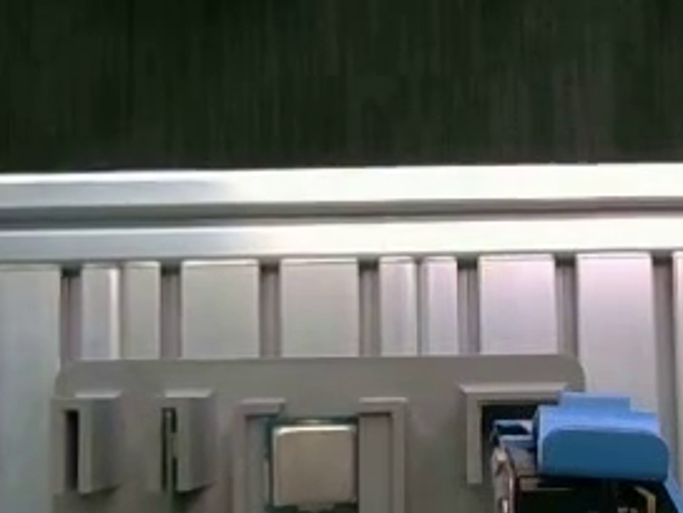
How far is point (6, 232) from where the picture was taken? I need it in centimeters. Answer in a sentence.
The distance between the lens and point (6, 232) is 42.4 cm.
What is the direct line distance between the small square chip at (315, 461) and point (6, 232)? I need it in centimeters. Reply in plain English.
Straight-line distance, the small square chip at (315, 461) to point (6, 232): 15.6 cm.
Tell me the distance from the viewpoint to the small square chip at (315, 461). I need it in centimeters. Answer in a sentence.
Looking through the camera, the small square chip at (315, 461) is about 37.8 cm away.
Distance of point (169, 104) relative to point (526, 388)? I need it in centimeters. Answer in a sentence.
The estimated distance from point (169, 104) to point (526, 388) is 97.7 cm.
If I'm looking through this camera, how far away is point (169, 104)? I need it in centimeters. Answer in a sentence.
From the look of it, point (169, 104) is 128.4 cm from the camera.
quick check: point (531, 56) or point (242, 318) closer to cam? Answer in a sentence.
In the depth comparison of point (531, 56) and point (242, 318), the closer one is point (242, 318).
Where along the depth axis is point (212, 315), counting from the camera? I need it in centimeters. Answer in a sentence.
Point (212, 315) is at a depth of 40.8 cm.
